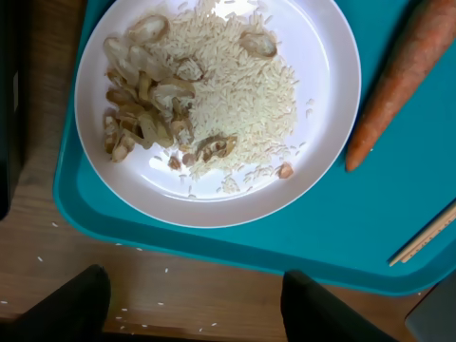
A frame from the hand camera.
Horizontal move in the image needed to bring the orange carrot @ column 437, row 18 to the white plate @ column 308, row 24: left.
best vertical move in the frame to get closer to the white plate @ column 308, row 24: up
